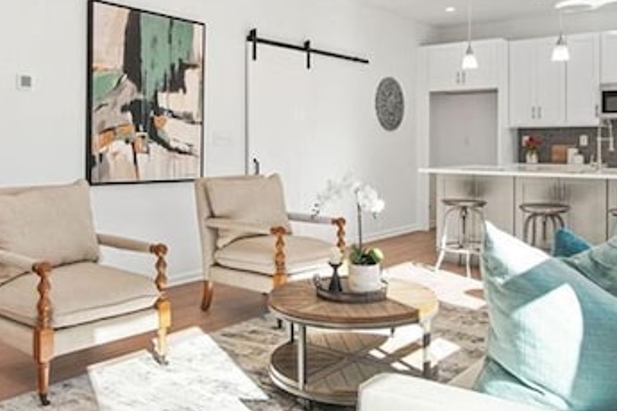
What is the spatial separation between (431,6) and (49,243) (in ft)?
18.1

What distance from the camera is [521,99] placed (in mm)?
7534

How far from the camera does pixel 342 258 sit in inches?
136

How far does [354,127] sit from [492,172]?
6.57 feet

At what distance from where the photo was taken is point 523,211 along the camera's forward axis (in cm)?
558

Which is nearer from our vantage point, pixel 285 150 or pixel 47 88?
pixel 47 88

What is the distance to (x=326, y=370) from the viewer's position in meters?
2.98

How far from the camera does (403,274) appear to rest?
5.49m

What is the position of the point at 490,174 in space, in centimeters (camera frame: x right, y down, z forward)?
(169, -30, 555)

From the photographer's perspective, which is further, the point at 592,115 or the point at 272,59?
the point at 592,115

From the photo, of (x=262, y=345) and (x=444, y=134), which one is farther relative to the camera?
(x=444, y=134)

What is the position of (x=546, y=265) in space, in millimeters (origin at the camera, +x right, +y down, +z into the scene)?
(499, 123, 1274)

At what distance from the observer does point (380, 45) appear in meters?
7.38

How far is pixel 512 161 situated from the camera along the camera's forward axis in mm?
7832

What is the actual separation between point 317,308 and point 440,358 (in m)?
0.95

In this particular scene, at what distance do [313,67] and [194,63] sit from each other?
5.57ft

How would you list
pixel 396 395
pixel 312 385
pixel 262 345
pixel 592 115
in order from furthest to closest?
pixel 592 115 > pixel 262 345 > pixel 312 385 > pixel 396 395

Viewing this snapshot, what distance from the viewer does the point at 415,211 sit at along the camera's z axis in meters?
8.24

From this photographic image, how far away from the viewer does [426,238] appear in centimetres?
752

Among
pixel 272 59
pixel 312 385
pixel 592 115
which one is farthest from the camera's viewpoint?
pixel 592 115

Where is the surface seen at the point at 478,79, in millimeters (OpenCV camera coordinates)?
(2216, -1649, 7728)

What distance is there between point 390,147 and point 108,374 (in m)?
5.29

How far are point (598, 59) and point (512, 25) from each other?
1.37 meters
